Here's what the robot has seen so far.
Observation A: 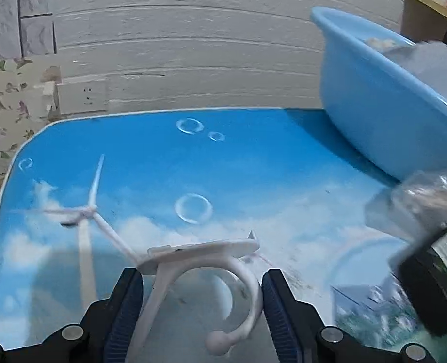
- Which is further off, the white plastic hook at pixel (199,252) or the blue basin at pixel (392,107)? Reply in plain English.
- Of the white plastic hook at pixel (199,252) and the blue basin at pixel (392,107), the more remote from the camera is the blue basin.
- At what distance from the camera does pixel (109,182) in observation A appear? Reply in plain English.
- Measured from the camera, pixel (109,182) in observation A is 0.176 m away.
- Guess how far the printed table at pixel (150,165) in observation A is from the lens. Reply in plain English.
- The printed table at pixel (150,165) in observation A has a depth from the camera of 0.192 m.
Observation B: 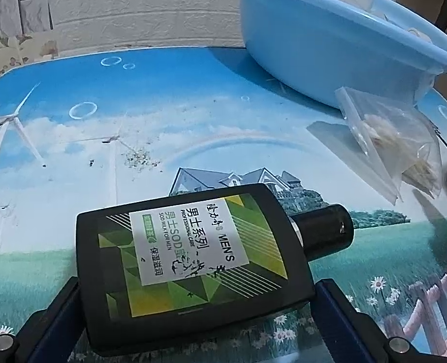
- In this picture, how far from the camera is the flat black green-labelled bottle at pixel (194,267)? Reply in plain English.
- The photo places the flat black green-labelled bottle at pixel (194,267) at a depth of 0.105 m.
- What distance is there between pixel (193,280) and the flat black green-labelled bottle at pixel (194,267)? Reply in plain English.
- As the crow flies, pixel (193,280) to the flat black green-labelled bottle at pixel (194,267) is 0.005 m.
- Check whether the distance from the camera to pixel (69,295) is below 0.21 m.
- Yes
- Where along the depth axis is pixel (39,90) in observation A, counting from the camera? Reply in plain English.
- Pixel (39,90) in observation A sits 0.556 m from the camera.
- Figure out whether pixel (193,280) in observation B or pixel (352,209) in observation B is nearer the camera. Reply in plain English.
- Of pixel (352,209) in observation B and pixel (193,280) in observation B, nearest the camera position is pixel (193,280) in observation B.
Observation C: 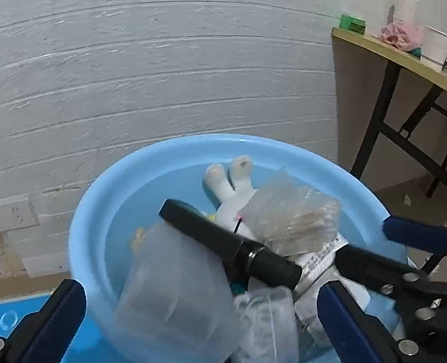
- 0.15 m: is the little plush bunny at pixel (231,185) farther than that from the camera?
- Yes
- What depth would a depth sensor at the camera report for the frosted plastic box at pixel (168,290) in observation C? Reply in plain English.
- Along the camera's viewing axis, the frosted plastic box at pixel (168,290) in observation C is 0.130 m out.
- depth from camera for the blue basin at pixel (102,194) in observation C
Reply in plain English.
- The distance between the camera and the blue basin at pixel (102,194) in observation C comes out to 0.223 m.
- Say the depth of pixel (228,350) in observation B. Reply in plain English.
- The photo places pixel (228,350) in observation B at a depth of 0.107 m.
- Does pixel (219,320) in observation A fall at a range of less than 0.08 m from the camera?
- No
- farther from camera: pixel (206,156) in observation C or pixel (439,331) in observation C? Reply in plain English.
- Of the two, pixel (206,156) in observation C and pixel (439,331) in observation C, the farther is pixel (206,156) in observation C.
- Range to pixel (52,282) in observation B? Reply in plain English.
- The range from the camera to pixel (52,282) in observation B is 0.113 m.
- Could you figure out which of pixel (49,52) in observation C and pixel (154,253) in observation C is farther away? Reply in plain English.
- Of pixel (49,52) in observation C and pixel (154,253) in observation C, the one sitting further away is pixel (49,52) in observation C.
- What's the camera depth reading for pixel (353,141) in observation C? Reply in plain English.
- Seen from the camera, pixel (353,141) in observation C lies at a depth of 0.973 m.
